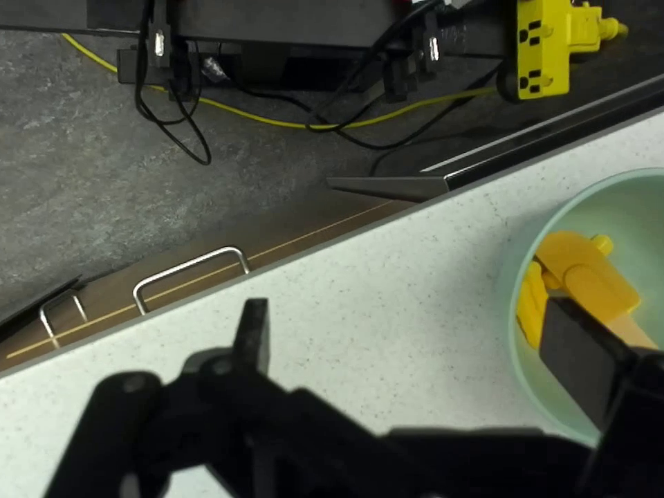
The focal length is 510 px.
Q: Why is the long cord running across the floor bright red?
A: The long cord running across the floor is yellow, not red.
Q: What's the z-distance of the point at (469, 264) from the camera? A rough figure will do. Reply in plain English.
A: Relative to the camera, the point at (469, 264) sits at a depth of 39 cm.
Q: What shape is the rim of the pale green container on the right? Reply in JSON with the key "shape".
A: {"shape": "round"}
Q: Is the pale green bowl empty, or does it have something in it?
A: It has something in it
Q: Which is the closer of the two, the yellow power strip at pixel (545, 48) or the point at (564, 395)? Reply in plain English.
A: Of the yellow power strip at pixel (545, 48) and the point at (564, 395), the one in front from the camera's view is the point at (564, 395).
